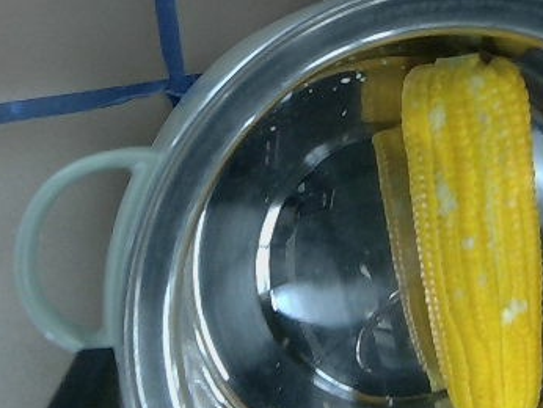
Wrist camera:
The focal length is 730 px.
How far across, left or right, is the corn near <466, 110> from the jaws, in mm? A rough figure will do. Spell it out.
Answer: Right fifty-nine millimetres.
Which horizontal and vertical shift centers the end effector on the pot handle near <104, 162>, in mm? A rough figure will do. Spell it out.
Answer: Left seventy millimetres, then up twenty-eight millimetres.
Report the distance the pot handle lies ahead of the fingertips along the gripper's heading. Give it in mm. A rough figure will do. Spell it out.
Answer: Eighty-three millimetres.
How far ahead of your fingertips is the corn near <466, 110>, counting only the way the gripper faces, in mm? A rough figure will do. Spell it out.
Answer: One hundred twenty-three millimetres.
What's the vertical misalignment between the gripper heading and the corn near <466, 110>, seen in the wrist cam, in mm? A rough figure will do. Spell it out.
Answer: Up forty-one millimetres.
